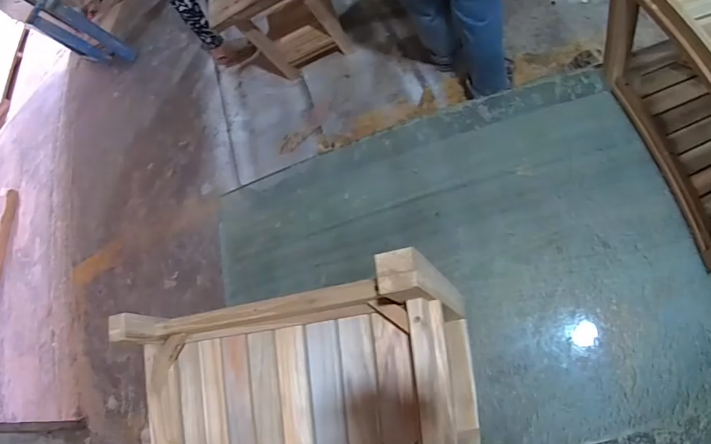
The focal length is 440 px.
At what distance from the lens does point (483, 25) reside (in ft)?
3.436

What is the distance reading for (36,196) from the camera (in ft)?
7.775

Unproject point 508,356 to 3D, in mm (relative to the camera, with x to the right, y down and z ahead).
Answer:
(304, 252, 794)

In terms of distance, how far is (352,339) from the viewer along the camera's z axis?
58.2 cm

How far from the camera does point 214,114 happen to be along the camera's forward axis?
1.851 meters

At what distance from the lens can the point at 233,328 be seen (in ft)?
2.135

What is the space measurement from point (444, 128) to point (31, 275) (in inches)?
100.66

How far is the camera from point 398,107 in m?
1.544

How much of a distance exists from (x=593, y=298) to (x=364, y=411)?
0.527 meters

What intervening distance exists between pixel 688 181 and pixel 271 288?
98.3 cm

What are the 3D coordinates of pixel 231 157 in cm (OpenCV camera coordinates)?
(-49.5, -27.0, 172.6)

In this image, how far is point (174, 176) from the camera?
186.4cm

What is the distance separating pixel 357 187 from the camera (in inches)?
40.19

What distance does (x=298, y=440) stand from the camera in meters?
0.569

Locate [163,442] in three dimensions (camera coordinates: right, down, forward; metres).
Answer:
(-0.311, 0.357, 0.605)

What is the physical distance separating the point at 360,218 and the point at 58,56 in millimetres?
3756

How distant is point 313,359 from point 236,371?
135 mm
